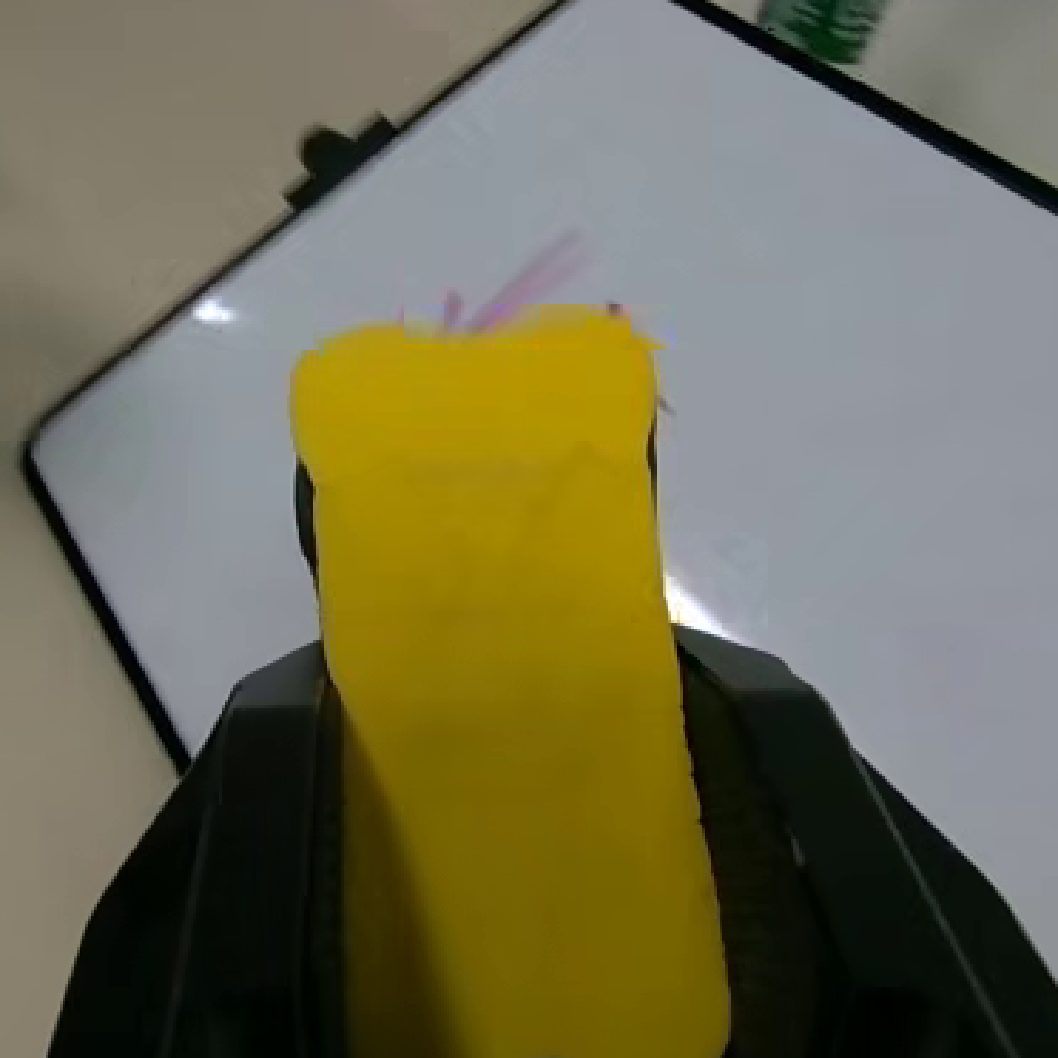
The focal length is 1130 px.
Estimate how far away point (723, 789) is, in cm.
7.9
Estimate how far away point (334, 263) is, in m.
0.272
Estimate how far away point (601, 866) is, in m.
0.080
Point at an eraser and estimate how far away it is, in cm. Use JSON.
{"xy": [513, 706], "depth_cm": 8.4}
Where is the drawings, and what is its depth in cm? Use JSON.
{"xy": [524, 291], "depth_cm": 24.7}
